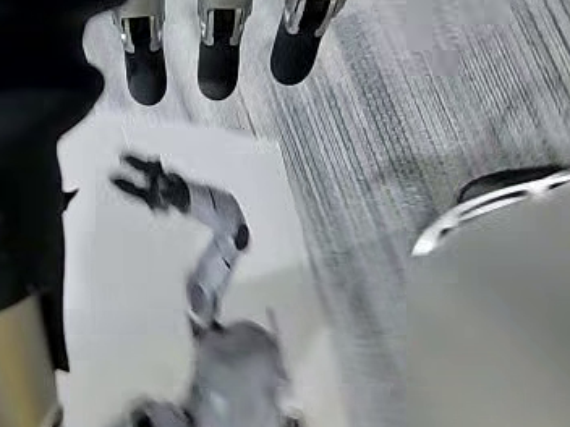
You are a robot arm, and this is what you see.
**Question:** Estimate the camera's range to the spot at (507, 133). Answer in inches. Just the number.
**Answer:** 21.1

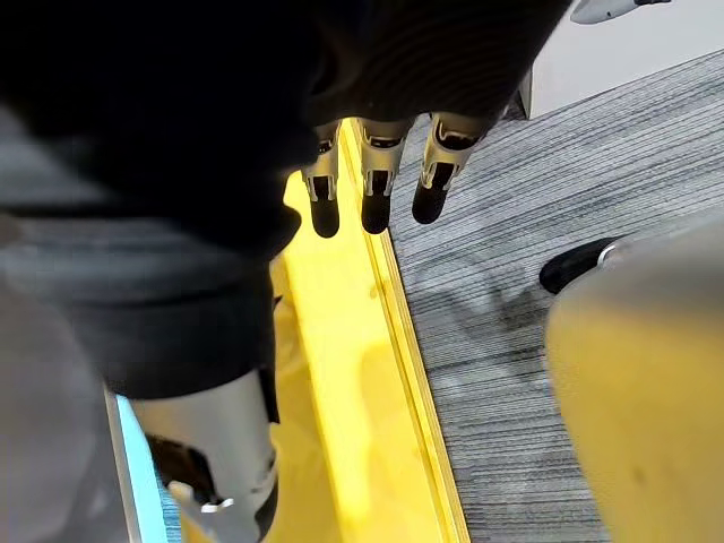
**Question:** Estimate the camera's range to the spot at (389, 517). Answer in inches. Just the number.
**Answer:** 16.1

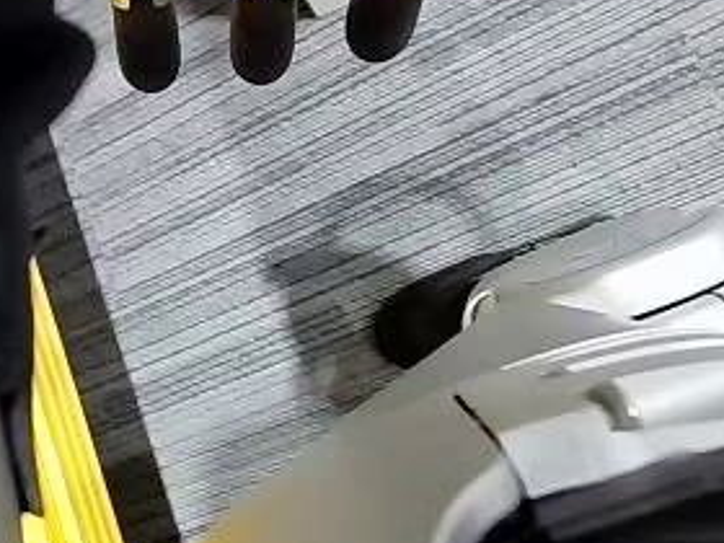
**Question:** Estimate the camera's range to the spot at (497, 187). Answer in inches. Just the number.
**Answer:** 22.1

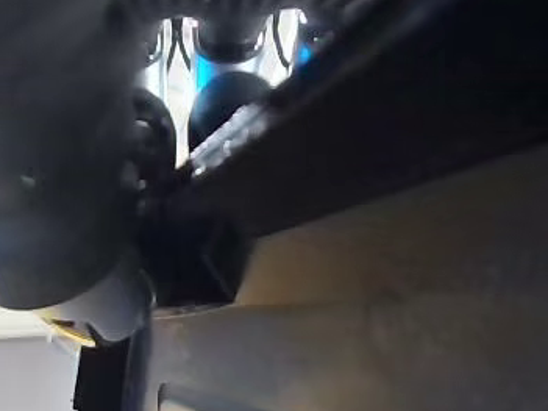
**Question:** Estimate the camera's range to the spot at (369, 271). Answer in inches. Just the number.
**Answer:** 2.7

